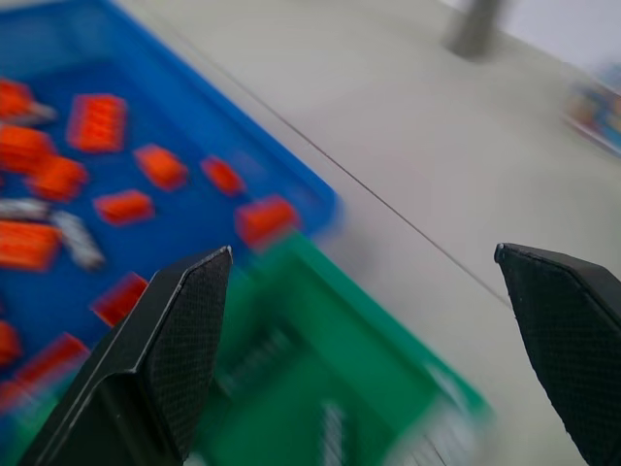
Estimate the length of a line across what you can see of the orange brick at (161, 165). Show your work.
Real span ≈ 2.7 cm
Edge pixels: (149, 177), (173, 154)
Span in the image = √((173 − 149)² + (177 − 154)²) = 33 px
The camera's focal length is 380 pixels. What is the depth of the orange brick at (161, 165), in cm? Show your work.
Distance from the camera = focal length × real span ÷ span in the image = 380 × 2.7 ÷ 33 = 31.1 cm
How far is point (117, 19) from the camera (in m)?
0.351
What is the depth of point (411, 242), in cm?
30.3
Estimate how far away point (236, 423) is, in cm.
20.3
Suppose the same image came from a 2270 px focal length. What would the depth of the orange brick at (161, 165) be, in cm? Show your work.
Distance from the camera = focal length × real span ÷ span in the image = 2270 × 2.7 ÷ 33 = 185.7 cm
